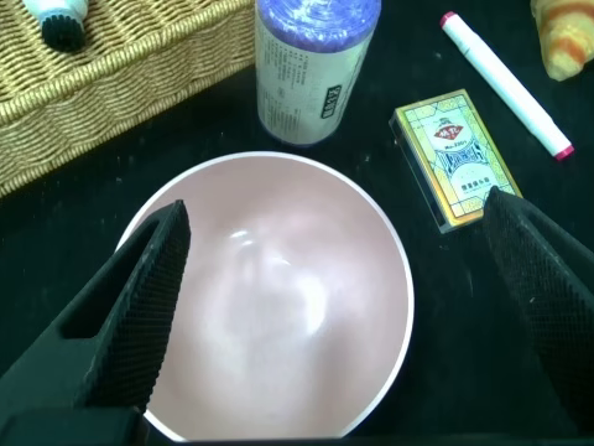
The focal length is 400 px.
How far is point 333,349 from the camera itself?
0.786 feet

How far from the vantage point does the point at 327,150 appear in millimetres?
297

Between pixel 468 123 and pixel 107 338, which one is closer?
pixel 107 338

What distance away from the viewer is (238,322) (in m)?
0.25

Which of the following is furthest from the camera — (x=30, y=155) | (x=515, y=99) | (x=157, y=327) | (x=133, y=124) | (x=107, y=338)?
(x=515, y=99)

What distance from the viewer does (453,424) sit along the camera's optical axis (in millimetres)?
249

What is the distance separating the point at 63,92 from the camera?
0.729ft

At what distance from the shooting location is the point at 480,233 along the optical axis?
28.9cm

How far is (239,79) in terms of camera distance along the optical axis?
1.015ft

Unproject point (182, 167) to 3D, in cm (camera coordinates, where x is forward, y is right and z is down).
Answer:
(28.5, -8.1, -3.9)

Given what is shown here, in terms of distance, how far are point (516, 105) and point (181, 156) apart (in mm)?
263

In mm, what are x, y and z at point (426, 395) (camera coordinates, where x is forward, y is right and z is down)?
(252, 82, 110)

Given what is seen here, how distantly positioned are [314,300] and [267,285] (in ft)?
0.10

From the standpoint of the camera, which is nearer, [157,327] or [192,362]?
[157,327]

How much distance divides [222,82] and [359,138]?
114 millimetres

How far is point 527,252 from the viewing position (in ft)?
0.31

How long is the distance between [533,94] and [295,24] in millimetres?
243

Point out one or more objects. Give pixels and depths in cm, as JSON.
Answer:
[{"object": "pink bowl", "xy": [275, 297], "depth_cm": 25.8}]
